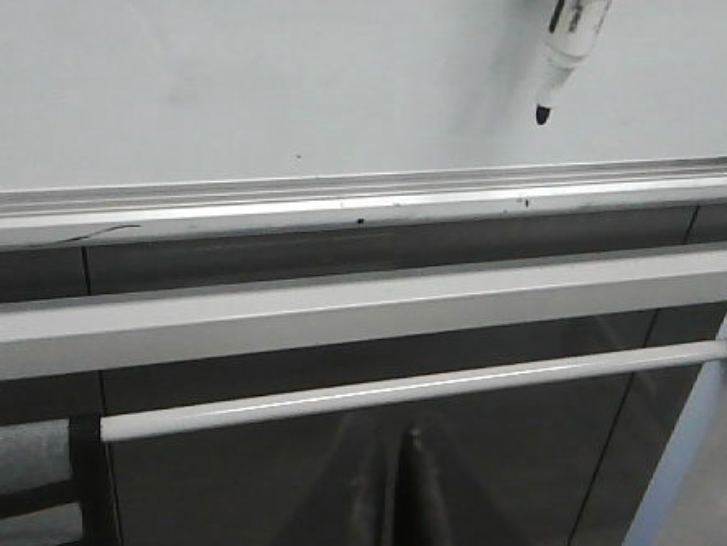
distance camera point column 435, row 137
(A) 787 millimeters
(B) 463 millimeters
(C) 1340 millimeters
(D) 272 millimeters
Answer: (D) 272 millimeters
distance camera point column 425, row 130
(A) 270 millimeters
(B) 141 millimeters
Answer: (A) 270 millimeters
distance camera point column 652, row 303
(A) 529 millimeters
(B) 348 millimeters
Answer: (B) 348 millimeters
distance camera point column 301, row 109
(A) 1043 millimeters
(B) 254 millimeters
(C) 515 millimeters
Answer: (B) 254 millimeters
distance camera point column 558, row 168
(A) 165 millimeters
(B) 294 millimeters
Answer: (B) 294 millimeters
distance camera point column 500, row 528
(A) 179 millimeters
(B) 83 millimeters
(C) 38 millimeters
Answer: (B) 83 millimeters
